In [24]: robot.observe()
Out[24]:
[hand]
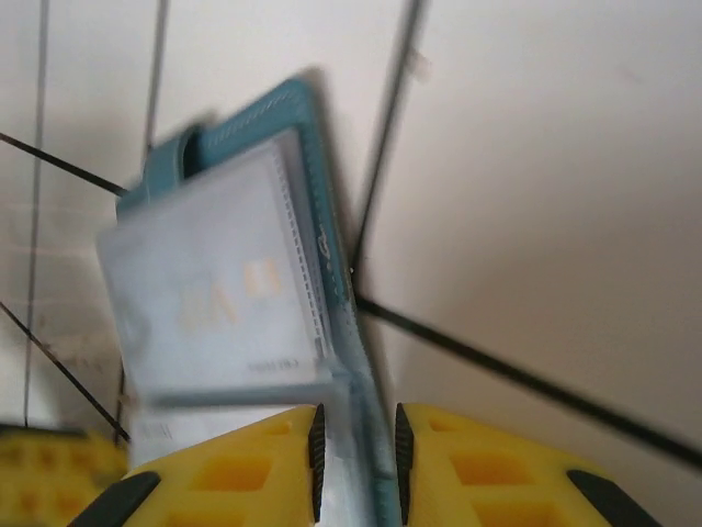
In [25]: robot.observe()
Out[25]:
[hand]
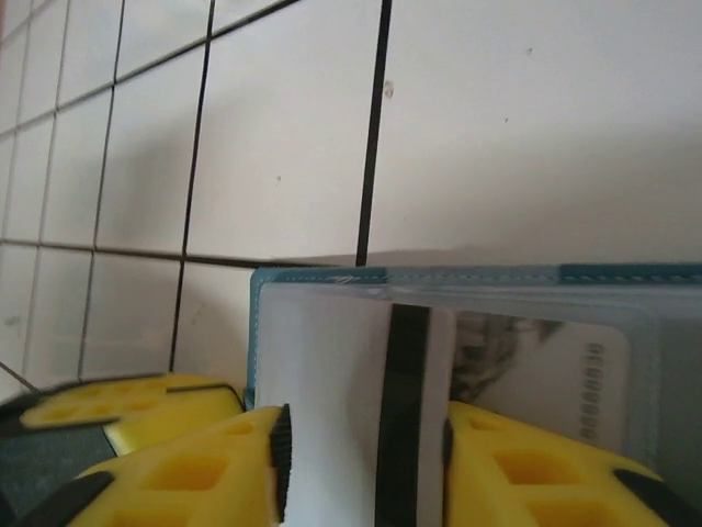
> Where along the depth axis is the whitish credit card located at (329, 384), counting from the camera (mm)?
109 mm.
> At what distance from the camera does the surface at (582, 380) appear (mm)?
79 mm.
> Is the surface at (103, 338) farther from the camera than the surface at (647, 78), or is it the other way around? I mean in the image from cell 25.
The surface at (103, 338).
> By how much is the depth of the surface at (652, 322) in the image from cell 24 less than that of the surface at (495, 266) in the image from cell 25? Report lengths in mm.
33 mm.
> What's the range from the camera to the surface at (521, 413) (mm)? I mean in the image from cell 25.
85 mm.
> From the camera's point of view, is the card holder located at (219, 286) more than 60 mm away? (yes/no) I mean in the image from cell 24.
Yes.
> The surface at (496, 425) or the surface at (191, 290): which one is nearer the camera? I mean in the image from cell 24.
The surface at (496, 425).
